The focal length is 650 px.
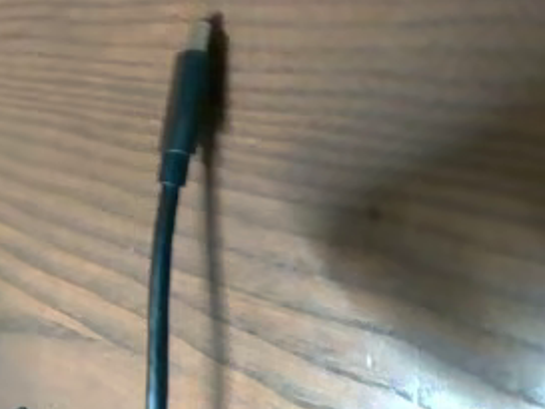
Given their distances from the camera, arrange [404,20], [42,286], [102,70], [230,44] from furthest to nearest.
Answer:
[42,286] > [102,70] > [230,44] > [404,20]

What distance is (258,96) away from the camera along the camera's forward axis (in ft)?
0.448

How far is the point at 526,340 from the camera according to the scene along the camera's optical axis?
0.107 metres

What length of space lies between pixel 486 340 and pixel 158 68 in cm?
9.5

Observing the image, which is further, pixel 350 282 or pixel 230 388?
pixel 230 388

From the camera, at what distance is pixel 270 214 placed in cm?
13.8

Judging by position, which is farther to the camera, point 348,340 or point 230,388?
point 230,388

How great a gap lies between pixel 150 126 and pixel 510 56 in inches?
3.41

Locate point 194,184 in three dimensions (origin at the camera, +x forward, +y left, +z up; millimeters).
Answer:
(151, 18, 5)

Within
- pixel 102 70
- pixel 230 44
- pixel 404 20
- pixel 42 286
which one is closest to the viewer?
pixel 404 20

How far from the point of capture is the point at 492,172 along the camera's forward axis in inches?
4.24

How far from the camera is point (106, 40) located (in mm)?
165

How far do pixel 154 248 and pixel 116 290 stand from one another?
0.030 m

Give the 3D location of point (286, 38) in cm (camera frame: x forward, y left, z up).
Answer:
(13.1, -0.3, 3.3)

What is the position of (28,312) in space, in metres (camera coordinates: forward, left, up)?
(0.200, 0.075, -0.033)

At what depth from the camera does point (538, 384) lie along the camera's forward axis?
10.6 centimetres

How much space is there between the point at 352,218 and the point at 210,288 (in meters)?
0.042

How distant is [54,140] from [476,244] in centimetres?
12.2

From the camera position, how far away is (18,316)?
204mm

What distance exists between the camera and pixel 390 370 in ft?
0.404

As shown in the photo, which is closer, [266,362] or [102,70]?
[266,362]

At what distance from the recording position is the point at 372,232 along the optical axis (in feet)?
0.404

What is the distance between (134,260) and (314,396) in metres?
0.060
